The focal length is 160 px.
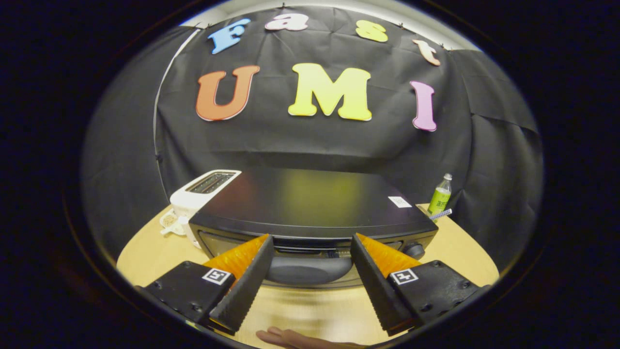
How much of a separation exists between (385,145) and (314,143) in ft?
1.09

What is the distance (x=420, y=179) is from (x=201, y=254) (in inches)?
40.23

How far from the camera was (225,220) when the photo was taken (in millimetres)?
167

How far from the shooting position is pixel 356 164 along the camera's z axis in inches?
27.26

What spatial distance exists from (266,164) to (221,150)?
235 mm

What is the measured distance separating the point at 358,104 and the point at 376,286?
74.1 cm

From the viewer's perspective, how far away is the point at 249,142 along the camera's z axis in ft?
2.07

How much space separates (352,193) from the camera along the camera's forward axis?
0.885 feet

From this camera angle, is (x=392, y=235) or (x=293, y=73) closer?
(x=392, y=235)

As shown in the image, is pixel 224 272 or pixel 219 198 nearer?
pixel 224 272

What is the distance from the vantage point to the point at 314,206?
22.1 cm

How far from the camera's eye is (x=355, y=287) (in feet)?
0.83

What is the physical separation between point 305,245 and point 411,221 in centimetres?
15.4

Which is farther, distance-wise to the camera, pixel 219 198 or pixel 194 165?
pixel 194 165

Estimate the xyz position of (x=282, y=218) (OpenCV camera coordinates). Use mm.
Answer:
(-39, 52, 186)

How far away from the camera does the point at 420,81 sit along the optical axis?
58.8 centimetres

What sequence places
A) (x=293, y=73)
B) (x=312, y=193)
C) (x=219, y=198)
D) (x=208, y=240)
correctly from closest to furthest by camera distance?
(x=208, y=240) < (x=219, y=198) < (x=312, y=193) < (x=293, y=73)

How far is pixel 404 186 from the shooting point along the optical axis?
2.473 feet

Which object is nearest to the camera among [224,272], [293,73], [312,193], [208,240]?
[224,272]

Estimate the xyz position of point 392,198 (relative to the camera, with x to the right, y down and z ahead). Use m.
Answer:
(0.138, 0.037, 0.257)

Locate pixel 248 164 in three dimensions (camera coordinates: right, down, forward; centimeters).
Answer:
(-29.3, -8.3, 66.0)

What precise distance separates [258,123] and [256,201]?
52.6 centimetres

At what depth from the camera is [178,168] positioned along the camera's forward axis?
63.0 cm
